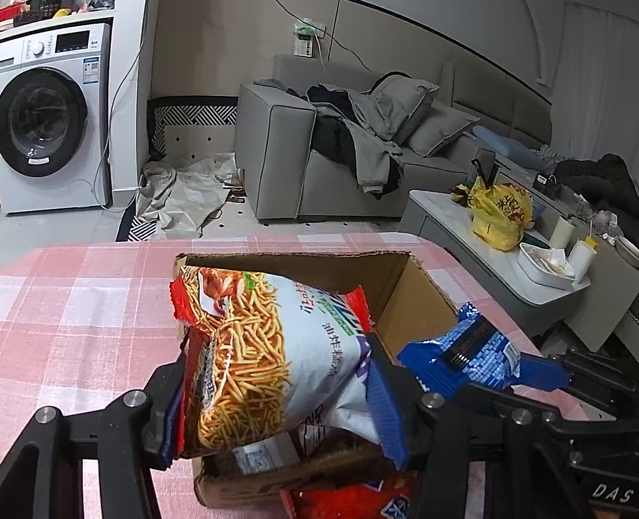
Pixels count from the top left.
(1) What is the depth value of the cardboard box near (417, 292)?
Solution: about 344 mm
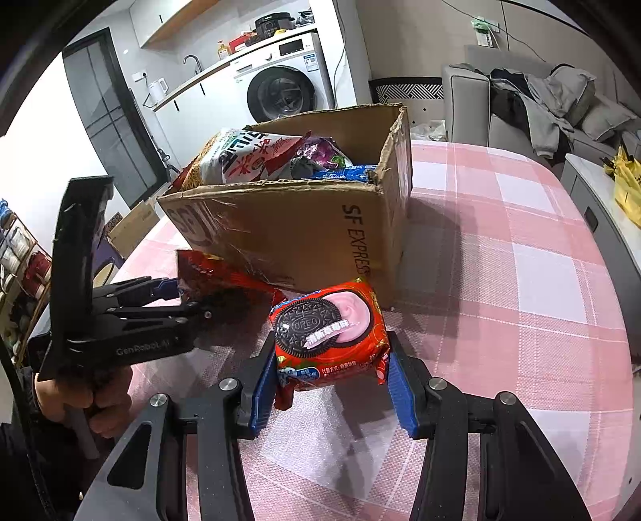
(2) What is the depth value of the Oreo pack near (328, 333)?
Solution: about 105 mm
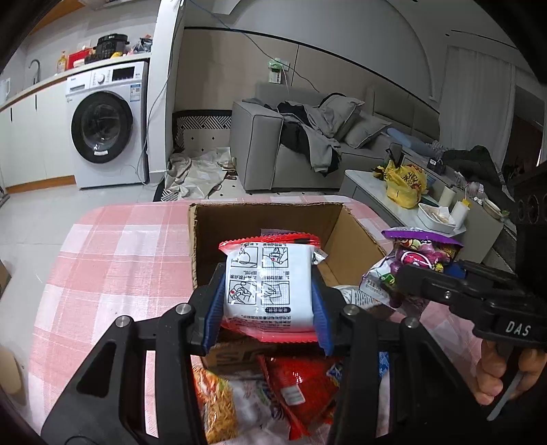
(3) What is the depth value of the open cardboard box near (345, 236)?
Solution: about 330 mm
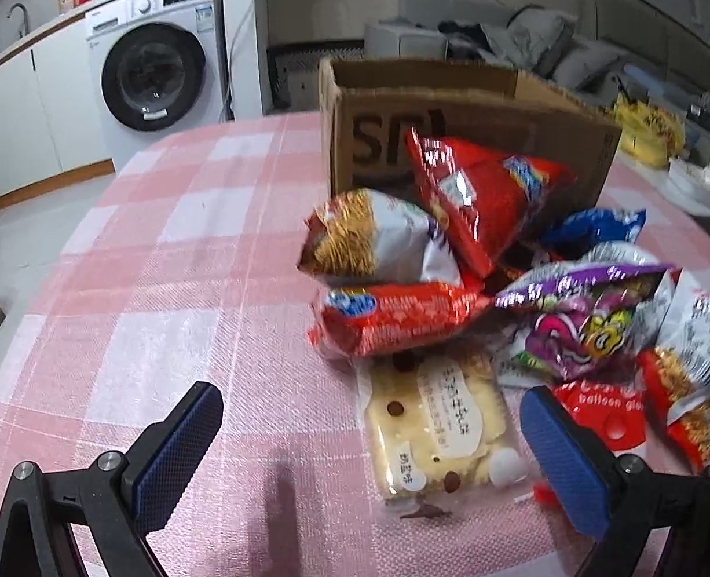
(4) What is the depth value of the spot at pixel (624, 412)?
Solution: about 156 mm
